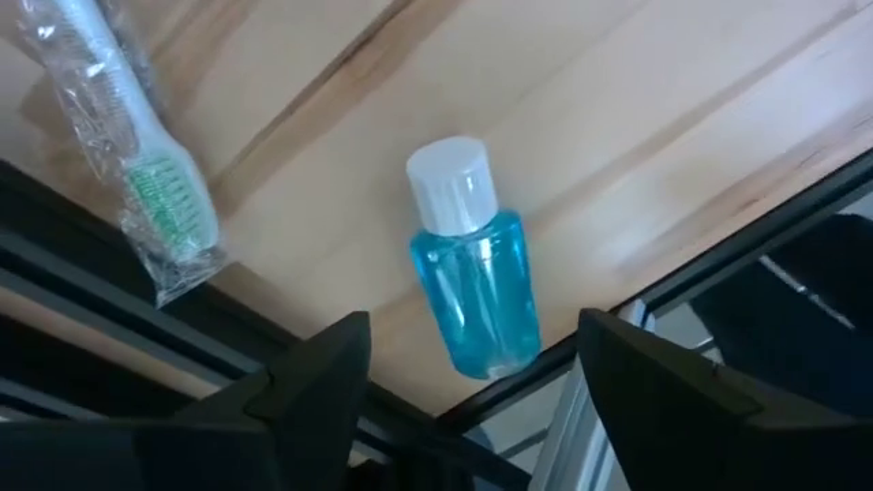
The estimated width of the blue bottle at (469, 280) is 3.5 cm.
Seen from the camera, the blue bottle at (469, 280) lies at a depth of 13.5 cm.
